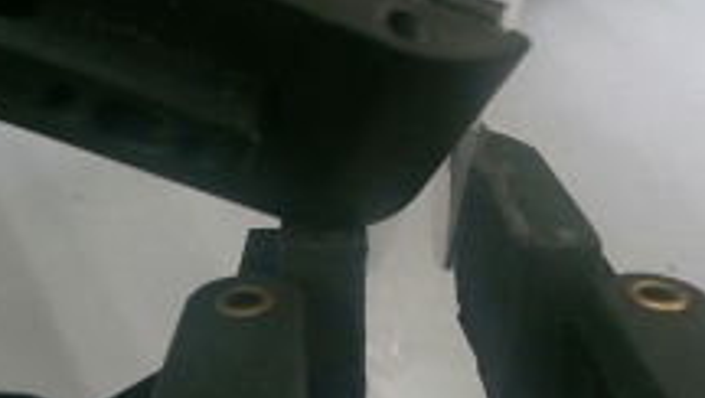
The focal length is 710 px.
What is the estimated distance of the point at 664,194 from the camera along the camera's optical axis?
189 mm

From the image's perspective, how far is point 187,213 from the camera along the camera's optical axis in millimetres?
196

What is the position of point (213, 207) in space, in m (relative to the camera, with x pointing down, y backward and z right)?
(0.002, -0.197, -0.038)

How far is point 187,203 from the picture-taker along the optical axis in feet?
0.648

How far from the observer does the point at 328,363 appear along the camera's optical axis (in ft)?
0.260

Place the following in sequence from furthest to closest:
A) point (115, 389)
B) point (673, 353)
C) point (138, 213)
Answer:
point (138, 213) > point (115, 389) > point (673, 353)

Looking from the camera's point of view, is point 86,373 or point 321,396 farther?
point 86,373

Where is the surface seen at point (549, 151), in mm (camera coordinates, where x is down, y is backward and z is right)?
(-13, -199, 56)

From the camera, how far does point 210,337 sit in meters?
0.068

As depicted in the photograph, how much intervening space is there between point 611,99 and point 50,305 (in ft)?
0.545

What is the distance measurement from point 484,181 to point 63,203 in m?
0.147

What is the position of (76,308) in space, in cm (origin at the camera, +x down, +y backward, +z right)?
(2.8, -18.2, -7.1)

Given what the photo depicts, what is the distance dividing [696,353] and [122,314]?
14.7 centimetres

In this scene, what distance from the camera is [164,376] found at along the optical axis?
0.207 ft

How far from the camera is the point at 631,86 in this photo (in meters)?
0.210

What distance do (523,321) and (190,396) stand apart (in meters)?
0.037

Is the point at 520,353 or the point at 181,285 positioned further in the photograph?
the point at 181,285

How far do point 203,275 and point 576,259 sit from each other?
0.126m

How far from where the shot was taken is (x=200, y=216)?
0.195 metres

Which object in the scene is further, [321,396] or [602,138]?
[602,138]

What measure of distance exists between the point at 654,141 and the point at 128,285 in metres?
0.149

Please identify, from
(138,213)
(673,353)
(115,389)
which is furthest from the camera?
(138,213)

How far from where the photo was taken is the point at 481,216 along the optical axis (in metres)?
0.092
